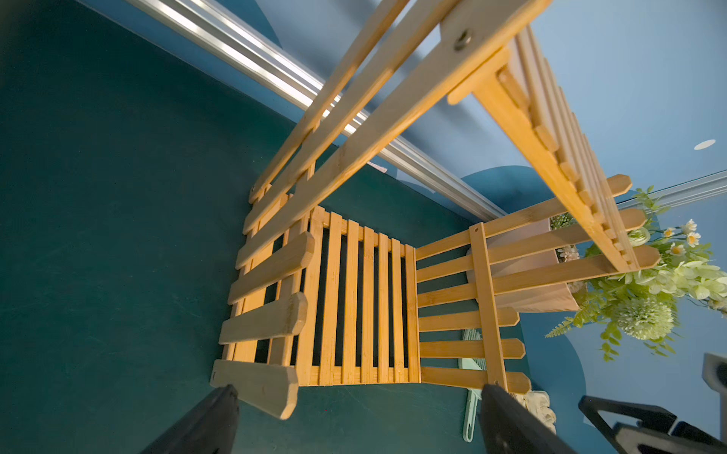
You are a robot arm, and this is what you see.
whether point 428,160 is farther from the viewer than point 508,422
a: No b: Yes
b: Yes
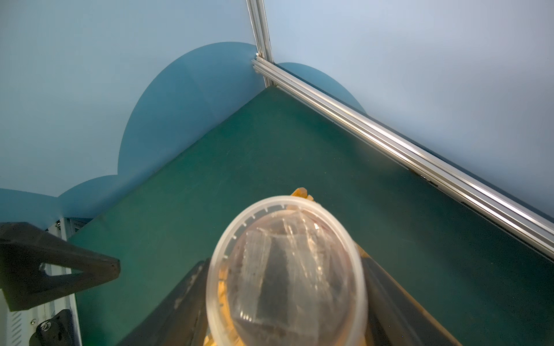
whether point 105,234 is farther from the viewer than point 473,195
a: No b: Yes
b: Yes
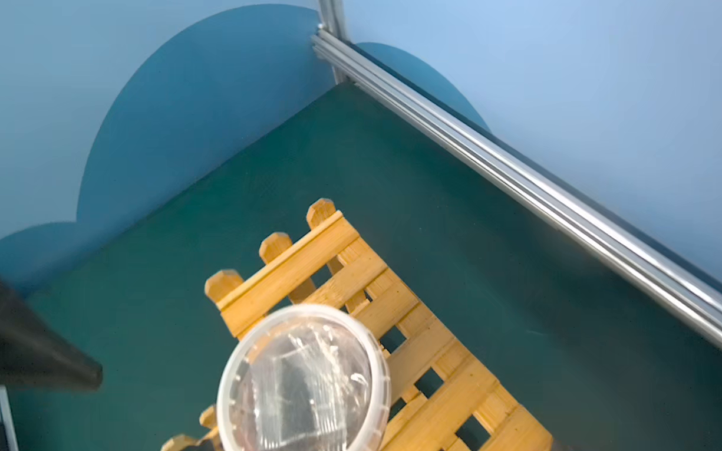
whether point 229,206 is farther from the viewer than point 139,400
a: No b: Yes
b: Yes
